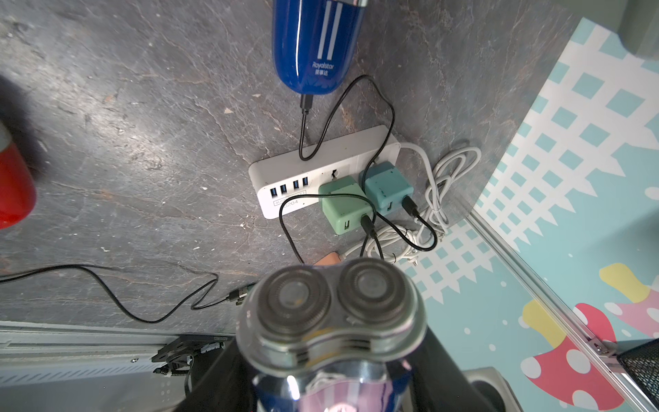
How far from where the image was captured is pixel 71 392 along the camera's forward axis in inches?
13.62

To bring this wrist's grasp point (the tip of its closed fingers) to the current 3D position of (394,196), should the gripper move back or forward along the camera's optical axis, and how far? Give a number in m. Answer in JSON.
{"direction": "forward", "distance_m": 0.133}

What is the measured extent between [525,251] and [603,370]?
0.291m

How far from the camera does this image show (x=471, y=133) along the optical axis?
0.367 metres

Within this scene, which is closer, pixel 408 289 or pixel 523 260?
pixel 408 289

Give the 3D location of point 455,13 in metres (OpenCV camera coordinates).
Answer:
(0.109, -0.155, 0.203)

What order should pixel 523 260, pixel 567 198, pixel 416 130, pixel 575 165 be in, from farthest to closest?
pixel 523 260, pixel 567 198, pixel 575 165, pixel 416 130

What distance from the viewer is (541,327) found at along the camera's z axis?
2.050 ft

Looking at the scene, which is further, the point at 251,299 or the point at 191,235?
the point at 191,235

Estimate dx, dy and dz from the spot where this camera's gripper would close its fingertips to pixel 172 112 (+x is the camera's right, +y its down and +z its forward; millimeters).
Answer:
(-109, -107, 62)

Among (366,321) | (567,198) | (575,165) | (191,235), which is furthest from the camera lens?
(567,198)

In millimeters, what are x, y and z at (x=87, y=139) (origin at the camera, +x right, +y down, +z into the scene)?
(-156, -36, 145)

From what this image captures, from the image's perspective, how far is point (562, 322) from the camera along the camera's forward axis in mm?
614

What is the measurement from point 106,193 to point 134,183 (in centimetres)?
1.9

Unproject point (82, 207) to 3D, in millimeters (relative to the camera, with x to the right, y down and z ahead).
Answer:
(-189, 5, 174)

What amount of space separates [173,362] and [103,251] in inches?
14.19

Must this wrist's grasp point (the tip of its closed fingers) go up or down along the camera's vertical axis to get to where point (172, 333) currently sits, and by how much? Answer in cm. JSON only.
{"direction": "down", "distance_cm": 15.6}

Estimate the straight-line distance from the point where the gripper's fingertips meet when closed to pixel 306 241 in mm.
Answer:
276

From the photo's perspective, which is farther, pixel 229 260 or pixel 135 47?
pixel 229 260

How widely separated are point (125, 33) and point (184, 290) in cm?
28.7

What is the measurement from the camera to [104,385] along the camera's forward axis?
38.1cm

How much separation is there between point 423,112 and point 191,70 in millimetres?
240

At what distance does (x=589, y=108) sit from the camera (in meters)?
0.371

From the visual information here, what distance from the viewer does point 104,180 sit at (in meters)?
0.167

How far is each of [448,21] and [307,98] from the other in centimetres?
14.9

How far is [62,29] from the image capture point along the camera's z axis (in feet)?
0.365

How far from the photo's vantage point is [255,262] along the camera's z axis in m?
0.342
